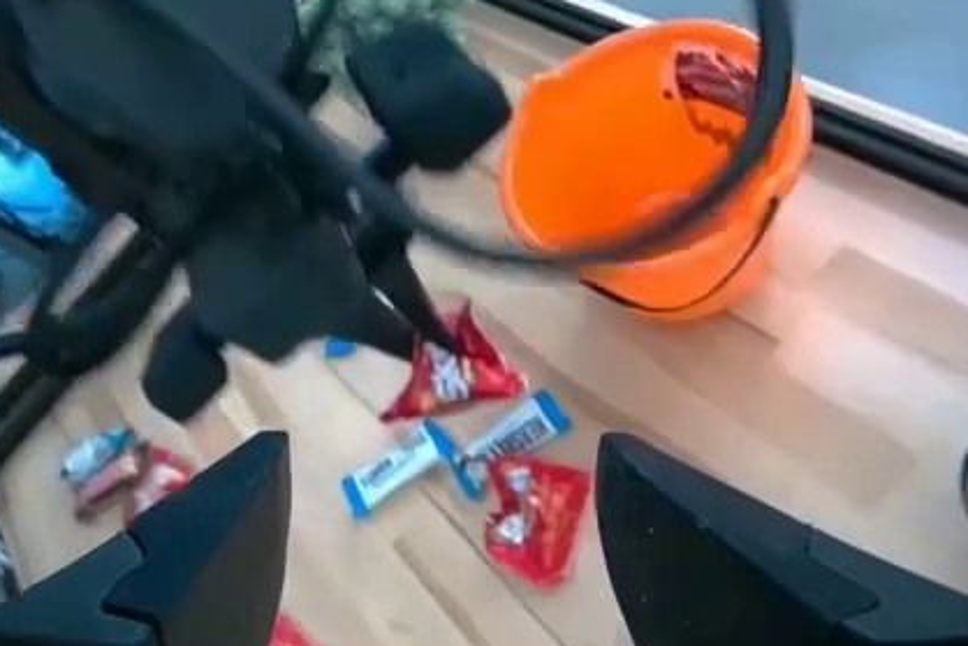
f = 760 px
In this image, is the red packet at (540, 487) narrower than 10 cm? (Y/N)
Y.
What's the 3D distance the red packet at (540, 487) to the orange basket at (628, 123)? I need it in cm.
24.5 cm.
